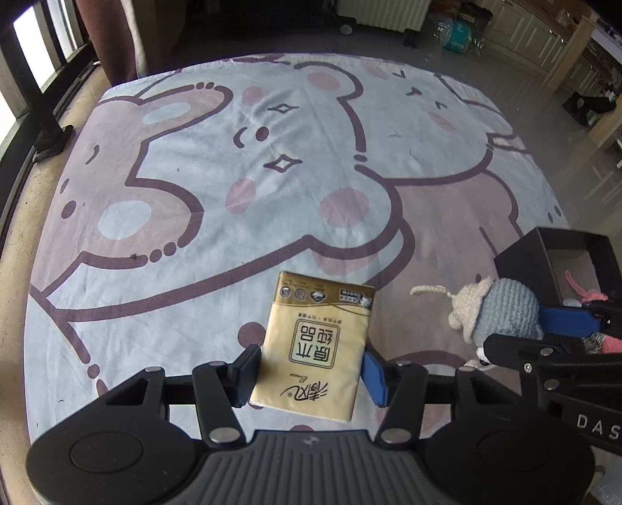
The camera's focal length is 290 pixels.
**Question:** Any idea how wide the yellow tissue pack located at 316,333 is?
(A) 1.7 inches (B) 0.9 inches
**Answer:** (A)

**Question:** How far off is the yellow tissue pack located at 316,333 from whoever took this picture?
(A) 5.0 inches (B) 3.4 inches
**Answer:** (A)

